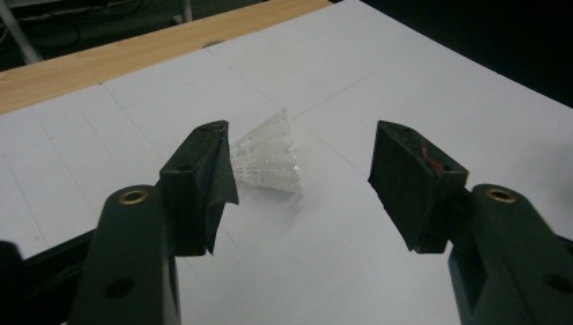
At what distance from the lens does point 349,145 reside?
0.27 metres

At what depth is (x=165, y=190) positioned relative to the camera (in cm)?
7.6

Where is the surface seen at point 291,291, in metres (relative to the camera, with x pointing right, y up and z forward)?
(0.003, -0.081, 0.184)

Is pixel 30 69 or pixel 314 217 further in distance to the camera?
pixel 30 69

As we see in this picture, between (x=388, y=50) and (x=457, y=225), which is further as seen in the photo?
(x=388, y=50)

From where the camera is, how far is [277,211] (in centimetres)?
21.9

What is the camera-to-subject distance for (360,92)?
324 mm

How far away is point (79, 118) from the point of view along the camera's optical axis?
10.03 inches

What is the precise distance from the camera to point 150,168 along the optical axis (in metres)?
0.23

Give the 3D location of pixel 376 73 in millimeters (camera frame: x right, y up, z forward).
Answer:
(107, 106, 350)

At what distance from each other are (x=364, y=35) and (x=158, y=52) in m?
0.27

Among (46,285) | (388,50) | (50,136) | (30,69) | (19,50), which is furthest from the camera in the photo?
(19,50)

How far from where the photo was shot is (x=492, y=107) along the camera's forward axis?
1.082ft

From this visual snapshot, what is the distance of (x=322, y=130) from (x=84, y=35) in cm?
168.5

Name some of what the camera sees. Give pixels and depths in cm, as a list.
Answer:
- white shuttlecock (266, 157): 19.3 cm

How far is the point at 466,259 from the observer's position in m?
0.07

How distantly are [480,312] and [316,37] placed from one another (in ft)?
1.25

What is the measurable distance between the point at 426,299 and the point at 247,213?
133 millimetres
